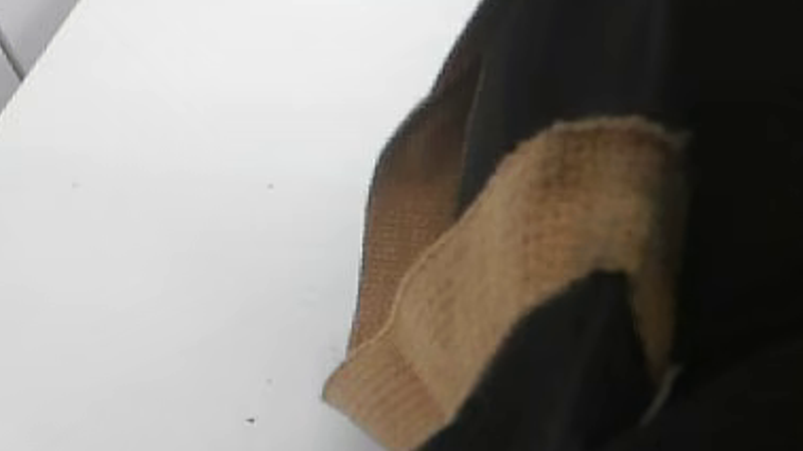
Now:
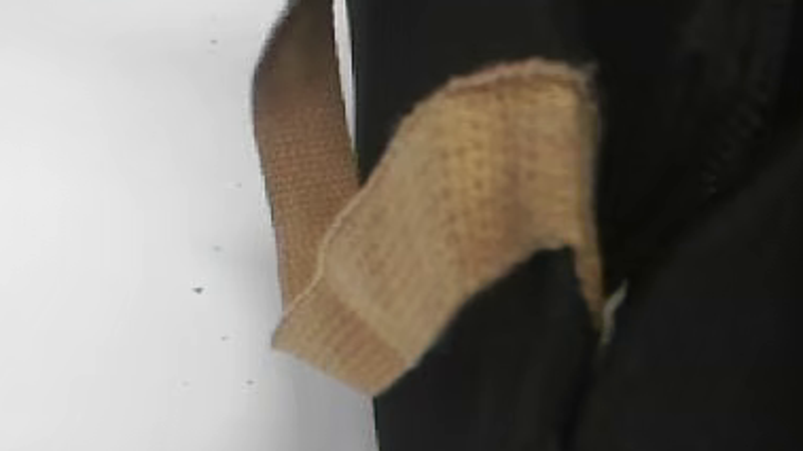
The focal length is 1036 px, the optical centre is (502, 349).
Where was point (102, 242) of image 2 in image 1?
[162, 381]
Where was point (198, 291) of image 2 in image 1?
[250, 421]
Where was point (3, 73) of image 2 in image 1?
[79, 225]
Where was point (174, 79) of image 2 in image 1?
[232, 230]
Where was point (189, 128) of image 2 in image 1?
[244, 275]
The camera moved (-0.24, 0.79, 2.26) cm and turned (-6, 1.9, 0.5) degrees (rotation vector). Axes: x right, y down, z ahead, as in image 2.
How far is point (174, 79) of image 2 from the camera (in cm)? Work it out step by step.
Match in image 1: (232, 230)
Lens distortion: small
Without the rotation = (232, 230) rotated by (6, -1.9, -0.5) degrees = (188, 119)
Parallax in y = 119 - 79 = 40 px
Pixels from centre = 119 - 349 = -230 px
Depth = (focal length * move down - pixels from centre * move ahead) / parallax = (1036 * 0.79 - (-230) * 2.26) / 40 = (818.44 - (-519.8)) / 40 = 1338.24 / 40 = 33.5 cm
